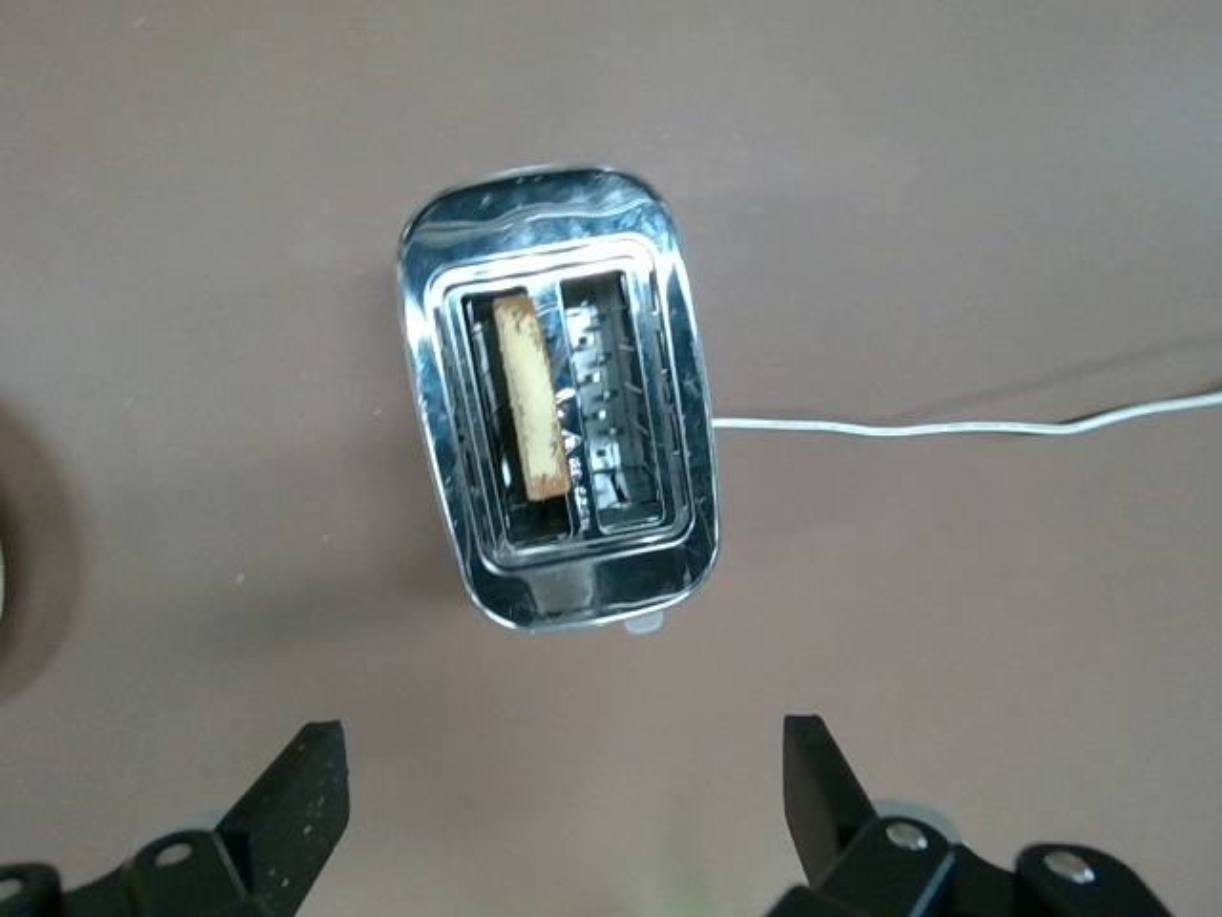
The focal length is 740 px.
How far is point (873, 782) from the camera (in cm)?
65.9
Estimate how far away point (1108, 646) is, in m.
0.656
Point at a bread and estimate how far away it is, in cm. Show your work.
Location: (531, 390)
Endpoints: (512, 294), (550, 497)
Apparent size = sqrt((550 - 512)^2 + (497 - 294)^2) = 207 px
Real size: about 10.8 cm
Distance from the camera = focal length * real size / apparent size = 740 * 10.8 / 207 = 38.6 cm
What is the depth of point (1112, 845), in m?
0.695
